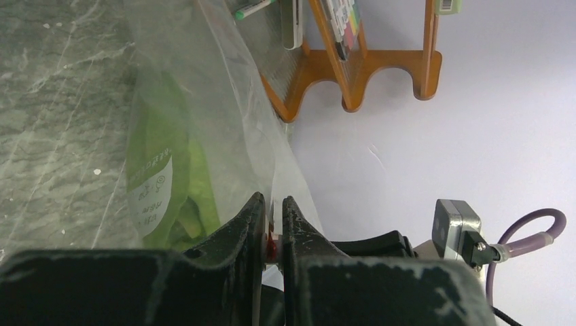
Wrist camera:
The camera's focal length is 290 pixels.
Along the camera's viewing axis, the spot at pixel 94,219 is 32.6 cm out.
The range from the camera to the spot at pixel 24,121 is 25.6 cm.
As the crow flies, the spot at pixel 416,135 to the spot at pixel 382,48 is 21.5 cm.
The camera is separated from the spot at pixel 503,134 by 58.0 cm.
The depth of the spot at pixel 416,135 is 65.6 cm.
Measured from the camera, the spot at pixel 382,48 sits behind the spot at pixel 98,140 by 35.8 cm.
